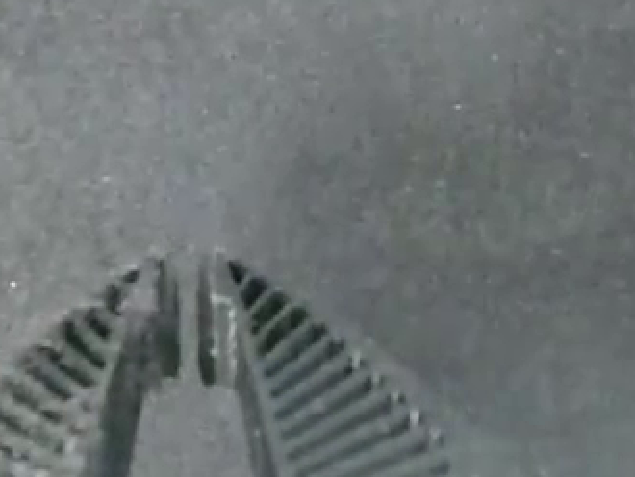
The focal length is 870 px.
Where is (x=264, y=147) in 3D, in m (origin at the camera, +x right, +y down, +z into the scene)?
(-0.009, -0.016, 0.154)

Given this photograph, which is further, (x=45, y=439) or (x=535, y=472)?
(x=535, y=472)

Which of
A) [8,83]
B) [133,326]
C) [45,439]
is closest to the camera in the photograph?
[45,439]

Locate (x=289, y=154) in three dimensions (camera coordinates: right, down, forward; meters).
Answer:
(-0.005, -0.015, 0.155)

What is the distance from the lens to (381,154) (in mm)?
155

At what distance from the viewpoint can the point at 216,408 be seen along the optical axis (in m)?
0.156

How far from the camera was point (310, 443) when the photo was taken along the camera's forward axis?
94 mm

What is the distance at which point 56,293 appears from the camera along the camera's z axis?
15.4 centimetres

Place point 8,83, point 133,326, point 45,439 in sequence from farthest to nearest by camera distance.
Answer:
point 8,83
point 133,326
point 45,439

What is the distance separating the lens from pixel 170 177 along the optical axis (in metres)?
0.154

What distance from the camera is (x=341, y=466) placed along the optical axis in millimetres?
92

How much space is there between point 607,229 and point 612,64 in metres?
0.029

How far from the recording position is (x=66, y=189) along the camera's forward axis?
153 millimetres

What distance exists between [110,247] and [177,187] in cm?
1.6

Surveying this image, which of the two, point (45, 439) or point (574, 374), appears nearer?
point (45, 439)

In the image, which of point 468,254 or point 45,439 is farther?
point 468,254

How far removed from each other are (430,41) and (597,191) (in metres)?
0.039

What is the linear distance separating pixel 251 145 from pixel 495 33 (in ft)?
0.156

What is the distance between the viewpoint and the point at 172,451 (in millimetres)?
156

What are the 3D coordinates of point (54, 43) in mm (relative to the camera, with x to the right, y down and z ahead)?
(-47, -35, 152)

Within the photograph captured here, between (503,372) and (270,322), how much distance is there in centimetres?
5.9

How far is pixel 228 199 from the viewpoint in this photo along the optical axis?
155mm
